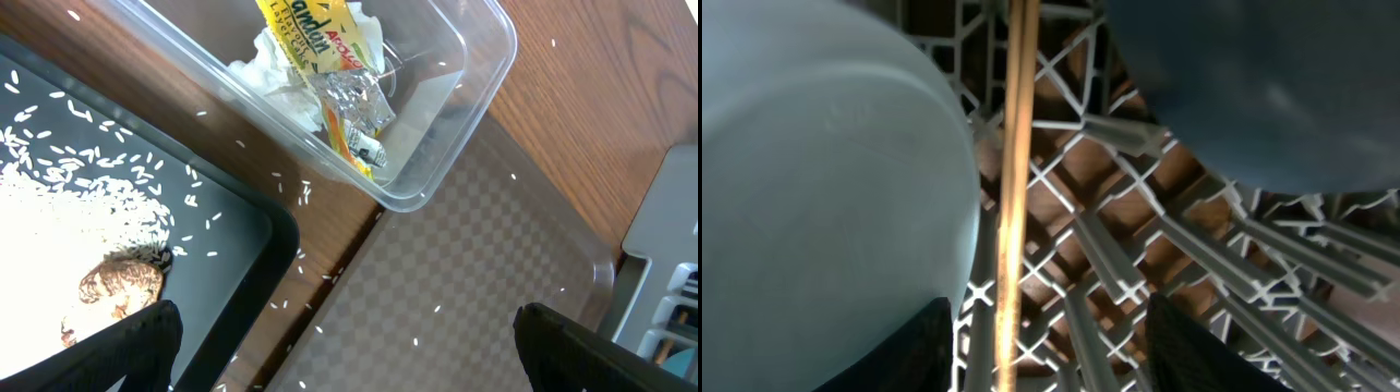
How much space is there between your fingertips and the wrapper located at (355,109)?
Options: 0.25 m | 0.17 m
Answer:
0.17 m
